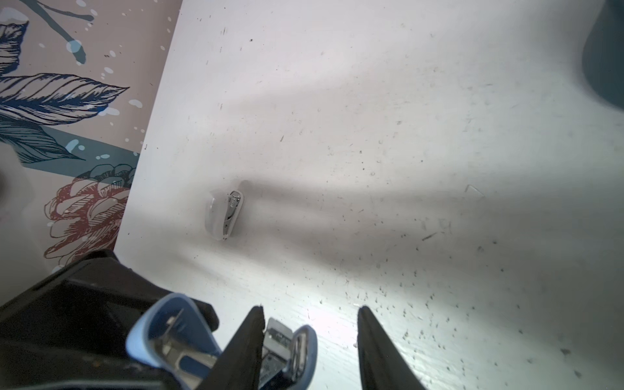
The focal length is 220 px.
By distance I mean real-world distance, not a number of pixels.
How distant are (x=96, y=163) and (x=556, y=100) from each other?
0.748 meters

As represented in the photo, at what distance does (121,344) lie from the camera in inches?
5.10

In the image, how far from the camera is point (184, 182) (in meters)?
0.375

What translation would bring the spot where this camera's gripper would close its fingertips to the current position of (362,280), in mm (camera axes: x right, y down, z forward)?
(45, 21, 93)

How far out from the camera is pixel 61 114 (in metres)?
0.454

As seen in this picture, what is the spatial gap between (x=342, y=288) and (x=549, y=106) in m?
0.194

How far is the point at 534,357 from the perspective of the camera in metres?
0.128

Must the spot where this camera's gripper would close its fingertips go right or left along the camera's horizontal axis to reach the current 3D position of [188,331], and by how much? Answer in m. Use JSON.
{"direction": "left", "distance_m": 0.059}

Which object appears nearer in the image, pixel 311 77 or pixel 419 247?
pixel 419 247

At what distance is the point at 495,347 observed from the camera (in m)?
0.137

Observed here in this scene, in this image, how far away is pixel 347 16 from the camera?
25.3 centimetres

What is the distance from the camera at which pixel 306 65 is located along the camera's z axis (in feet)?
0.896

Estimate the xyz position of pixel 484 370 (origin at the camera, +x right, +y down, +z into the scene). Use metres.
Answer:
(0.109, 0.106, 0.138)

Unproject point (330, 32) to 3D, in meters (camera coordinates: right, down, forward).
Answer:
(0.023, -0.179, 0.263)

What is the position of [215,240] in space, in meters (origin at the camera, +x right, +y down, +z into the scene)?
(-0.132, 0.063, 0.303)

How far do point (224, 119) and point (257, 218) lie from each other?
0.579 feet

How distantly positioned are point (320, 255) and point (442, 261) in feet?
0.336

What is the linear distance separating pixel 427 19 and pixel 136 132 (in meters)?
0.658

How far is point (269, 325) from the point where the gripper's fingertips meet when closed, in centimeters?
2.7

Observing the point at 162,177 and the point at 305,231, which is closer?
the point at 305,231

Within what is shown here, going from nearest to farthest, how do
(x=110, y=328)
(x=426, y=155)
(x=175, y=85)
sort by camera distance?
(x=110, y=328) → (x=426, y=155) → (x=175, y=85)

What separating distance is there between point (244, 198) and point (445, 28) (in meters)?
0.268

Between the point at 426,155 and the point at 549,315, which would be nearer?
the point at 549,315

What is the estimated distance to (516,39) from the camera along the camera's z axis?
0.162 m

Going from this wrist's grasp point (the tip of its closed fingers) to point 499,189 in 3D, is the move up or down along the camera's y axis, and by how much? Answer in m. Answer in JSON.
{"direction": "up", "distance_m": 0.052}

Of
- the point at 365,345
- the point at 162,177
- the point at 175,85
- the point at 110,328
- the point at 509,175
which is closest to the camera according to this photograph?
the point at 365,345

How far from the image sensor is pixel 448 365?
0.147 metres
